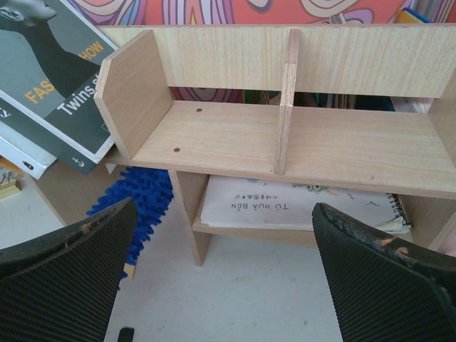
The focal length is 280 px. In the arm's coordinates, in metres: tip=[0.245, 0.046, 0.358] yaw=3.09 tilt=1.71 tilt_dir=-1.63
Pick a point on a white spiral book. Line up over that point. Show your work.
White spiral book: at (236, 202)
Going straight down, the gripper lands at: (235, 296)
Error right in the picture ≈ -0.001 m
Error up in the picture ≈ 0.193 m
Picture right, in the arm's axes = (cos(yaw), sin(yaw)) = (cos(3.09), sin(3.09)) = (-0.999, 0.052)
Picture up, in the arm's axes = (-sin(yaw), cos(yaw)) = (-0.052, -0.999)
Move = error right × picture right + error up × picture up = -0.001 × (-0.999, 0.052) + 0.193 × (-0.052, -0.999) = (-0.009, -0.193) m
Target = tip + move = (0.245, 0.046) + (-0.009, -0.193) = (0.236, -0.147) m
Distance to move = √((-0.009)² + (-0.193)²) = 0.193 m
Lined up before the move (within 0.02 m)? 0.193 ≥ 0.02, so no
